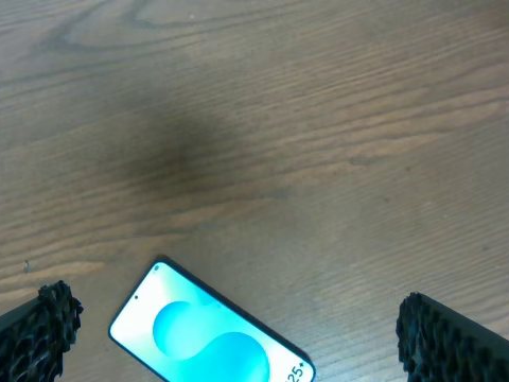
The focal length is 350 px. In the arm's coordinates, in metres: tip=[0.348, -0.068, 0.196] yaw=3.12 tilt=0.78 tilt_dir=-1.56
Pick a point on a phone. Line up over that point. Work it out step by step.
Phone: pixel (214, 334)
Spot straight below the gripper: (240, 310)
Offset right in the picture ≈ -0.020 m
Offset up in the picture ≈ -0.018 m
Picture right, in the arm's axes = (cos(yaw), sin(yaw)) = (cos(3.12), sin(3.12)) = (-1.000, 0.022)
Picture up, in the arm's axes = (-sin(yaw), cos(yaw)) = (-0.022, -1.000)
Move = offset right * picture right + offset up * picture up = -0.020 * (-1.000, 0.022) + (-0.018) * (-0.022, -1.000) = (0.020, 0.018) m
Target = tip + move = (0.348, -0.068) + (0.020, 0.018) = (0.368, -0.050) m
Length of the move = sqrt(0.020^2 + 0.018^2) = 0.027 m
Lined up before the move (within 0.02 m)? 0.027 >= 0.02, so no
